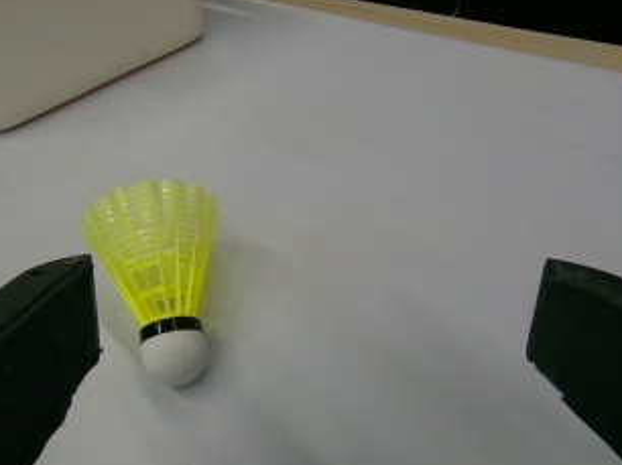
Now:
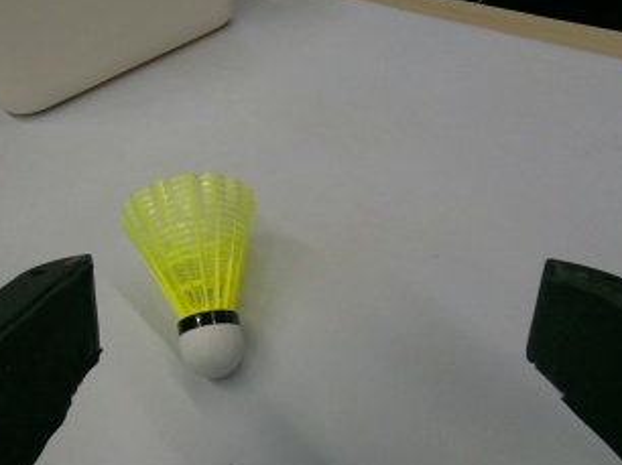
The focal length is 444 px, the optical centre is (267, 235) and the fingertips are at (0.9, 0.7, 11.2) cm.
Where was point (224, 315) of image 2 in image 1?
[186, 322]
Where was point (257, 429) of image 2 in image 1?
[221, 436]
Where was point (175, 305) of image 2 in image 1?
[136, 313]
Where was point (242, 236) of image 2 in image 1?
[204, 242]
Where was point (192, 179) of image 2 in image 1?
[150, 186]
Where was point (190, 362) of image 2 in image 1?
[151, 370]
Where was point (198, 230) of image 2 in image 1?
[157, 237]
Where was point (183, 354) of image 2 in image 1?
[145, 362]
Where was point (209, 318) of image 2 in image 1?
[170, 326]
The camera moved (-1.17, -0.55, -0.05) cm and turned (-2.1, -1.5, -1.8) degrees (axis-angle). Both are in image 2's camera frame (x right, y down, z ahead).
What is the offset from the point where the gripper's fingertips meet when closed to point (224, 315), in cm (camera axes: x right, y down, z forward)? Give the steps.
In image 1: (186, 322)
Lens distortion: small
Corrected for the turn = (186, 322) rotated by (2.1, 1.5, 1.8) degrees = (196, 302)
Shift in x = 196 - 224 = -28 px
Pixels from centre = 196 - 267 = -71 px
Depth = (focal length * move right - pixels from centre * move ahead) / shift = (444 * (-1.17) - (-71) * (-0.05)) / (-28) = (-519.48 - 3.55) / (-28) = -523.03 / (-28) = 18.7 cm
Right of the camera = (x - centre x) * depth / focal length = (224 - 267) * 18.7 / 444 = -1.8 cm
Down from the camera = (y - centre y) * depth / focal length = (315 - 235) * 18.7 / 444 = 3.4 cm
From the fingertips = (right, down, depth) - fingertips = (-1.8, 3.4, 18.7) - (0.9, 0.7, 11.2) = (-2.7, 2.7, 7.5) cm
If I closed now, would that point be between the fingertips? no
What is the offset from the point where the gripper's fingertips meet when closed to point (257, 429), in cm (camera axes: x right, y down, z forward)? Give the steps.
In image 1: (221, 436)
Lens distortion: small
Corrected for the turn = (221, 436) rotated by (2.1, 1.5, 1.8) degrees = (227, 415)
Shift in x = 227 - 257 = -30 px
Pixels from centre = 227 - 267 = -40 px
Depth = (focal length * move right - pixels from centre * move ahead) / shift = (444 * (-1.17) - (-40) * (-0.05)) / (-30) = (-519.48 - 2) / (-30) = -521.48 / (-30) = 17.4 cm
Right of the camera = (x - centre x) * depth / focal length = (257 - 267) * 17.4 / 444 = -0.4 cm
Down from the camera = (y - centre y) * depth / focal length = (429 - 235) * 17.4 / 444 = 7.6 cm
From the fingertips = (right, down, depth) - fingertips = (-0.4, 7.6, 17.4) - (0.9, 0.7, 11.2) = (-1.3, 6.9, 6.2) cm
If I closed now, would that point be between the fingertips? no
